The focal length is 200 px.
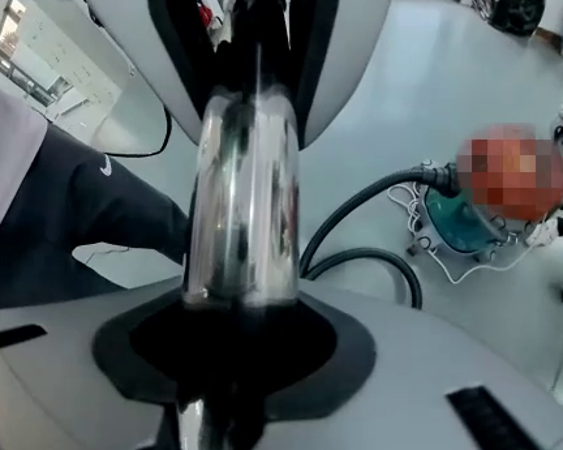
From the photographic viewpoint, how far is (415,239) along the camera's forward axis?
2.391 ft

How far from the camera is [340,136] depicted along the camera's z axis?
34.90 inches

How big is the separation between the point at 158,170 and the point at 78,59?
234.1cm

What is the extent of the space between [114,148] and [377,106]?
2.002 meters

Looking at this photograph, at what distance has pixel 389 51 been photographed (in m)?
0.948

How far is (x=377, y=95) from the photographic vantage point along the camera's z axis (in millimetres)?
898

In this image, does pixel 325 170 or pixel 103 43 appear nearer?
pixel 325 170

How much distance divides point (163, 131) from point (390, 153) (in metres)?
1.424

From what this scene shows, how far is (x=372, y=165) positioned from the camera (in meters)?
0.831

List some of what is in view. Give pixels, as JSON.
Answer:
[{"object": "hose", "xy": [357, 198]}]

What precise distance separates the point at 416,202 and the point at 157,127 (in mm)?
1663

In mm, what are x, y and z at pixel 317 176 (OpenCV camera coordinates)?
(163, -208, 864)

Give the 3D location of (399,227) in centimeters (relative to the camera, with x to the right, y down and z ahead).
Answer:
(46.6, 2.4, 76.4)

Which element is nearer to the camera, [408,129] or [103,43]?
[408,129]

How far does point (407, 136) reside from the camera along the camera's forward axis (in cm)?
82.7

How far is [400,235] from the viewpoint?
75.9cm

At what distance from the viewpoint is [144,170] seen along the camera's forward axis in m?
1.077

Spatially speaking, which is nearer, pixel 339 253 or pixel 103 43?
pixel 339 253
